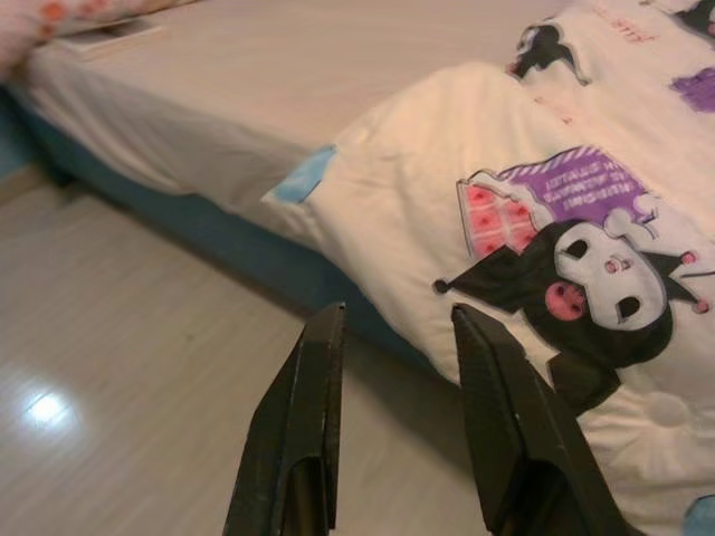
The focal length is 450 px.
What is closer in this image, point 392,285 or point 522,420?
point 522,420

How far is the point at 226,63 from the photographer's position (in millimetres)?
875

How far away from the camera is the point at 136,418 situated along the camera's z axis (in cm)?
85.3

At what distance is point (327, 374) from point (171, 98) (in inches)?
33.02

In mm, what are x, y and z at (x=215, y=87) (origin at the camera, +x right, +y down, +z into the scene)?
(-251, -310, 805)

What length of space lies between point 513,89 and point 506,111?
3.9 cm

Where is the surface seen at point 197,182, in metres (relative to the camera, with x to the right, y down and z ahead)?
(-0.286, -0.144, 0.817)

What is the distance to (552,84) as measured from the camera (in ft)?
1.97

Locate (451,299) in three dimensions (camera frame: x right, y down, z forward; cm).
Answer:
(9.8, 3.8, 47.4)

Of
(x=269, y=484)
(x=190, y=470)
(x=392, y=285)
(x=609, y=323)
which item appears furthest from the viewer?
(x=190, y=470)

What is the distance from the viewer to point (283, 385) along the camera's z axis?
0.08 metres

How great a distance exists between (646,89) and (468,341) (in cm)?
66.2

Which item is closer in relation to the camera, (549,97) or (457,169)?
(457,169)

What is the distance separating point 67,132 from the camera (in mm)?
985

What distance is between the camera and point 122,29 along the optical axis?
0.97 m

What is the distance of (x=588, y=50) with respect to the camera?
641 millimetres

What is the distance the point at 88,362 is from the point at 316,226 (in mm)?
704

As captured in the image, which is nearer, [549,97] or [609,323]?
[609,323]

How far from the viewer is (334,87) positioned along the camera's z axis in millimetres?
790

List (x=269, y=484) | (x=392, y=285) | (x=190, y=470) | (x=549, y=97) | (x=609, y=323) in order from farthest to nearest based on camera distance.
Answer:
(x=190, y=470)
(x=549, y=97)
(x=392, y=285)
(x=609, y=323)
(x=269, y=484)

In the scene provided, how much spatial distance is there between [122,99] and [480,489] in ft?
3.11

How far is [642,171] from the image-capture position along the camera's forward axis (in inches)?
17.87
